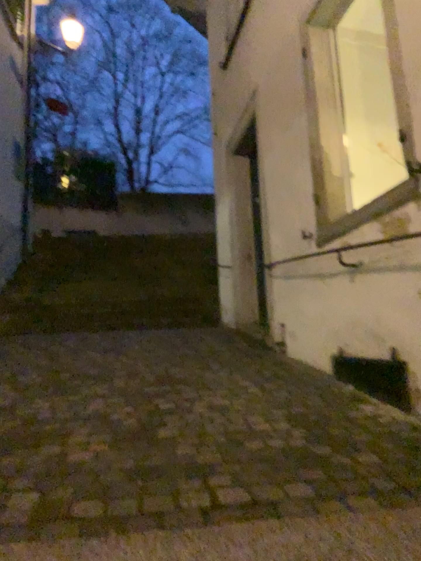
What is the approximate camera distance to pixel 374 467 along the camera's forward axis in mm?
1667

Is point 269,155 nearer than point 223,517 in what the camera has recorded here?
No

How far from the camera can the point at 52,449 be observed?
195 cm

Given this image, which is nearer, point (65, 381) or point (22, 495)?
point (22, 495)

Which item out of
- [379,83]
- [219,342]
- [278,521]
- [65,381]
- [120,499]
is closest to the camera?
[278,521]

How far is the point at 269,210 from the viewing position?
442cm

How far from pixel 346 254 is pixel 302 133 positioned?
3.96 feet

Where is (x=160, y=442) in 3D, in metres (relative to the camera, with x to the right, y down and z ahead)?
(-0.21, 0.71, 1.98)

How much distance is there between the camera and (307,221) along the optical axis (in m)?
3.69

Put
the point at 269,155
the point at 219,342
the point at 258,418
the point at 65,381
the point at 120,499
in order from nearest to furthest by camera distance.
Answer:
the point at 120,499 < the point at 258,418 < the point at 65,381 < the point at 269,155 < the point at 219,342

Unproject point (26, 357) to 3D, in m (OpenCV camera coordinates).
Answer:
(-1.76, 0.79, 4.52)

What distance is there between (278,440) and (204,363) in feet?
5.96

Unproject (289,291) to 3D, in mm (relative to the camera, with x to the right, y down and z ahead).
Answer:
(689, 147, 4070)

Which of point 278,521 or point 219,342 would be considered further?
point 219,342

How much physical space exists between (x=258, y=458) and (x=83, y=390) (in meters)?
1.53

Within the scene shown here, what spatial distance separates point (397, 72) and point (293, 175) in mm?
1511

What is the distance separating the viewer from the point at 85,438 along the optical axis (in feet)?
6.78

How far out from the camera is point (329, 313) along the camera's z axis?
3.20 m

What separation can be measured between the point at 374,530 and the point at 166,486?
0.66 m

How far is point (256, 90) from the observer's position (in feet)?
15.9

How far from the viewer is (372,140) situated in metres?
3.43

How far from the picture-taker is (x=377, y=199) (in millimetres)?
2562

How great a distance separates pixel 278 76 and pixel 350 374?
8.73ft
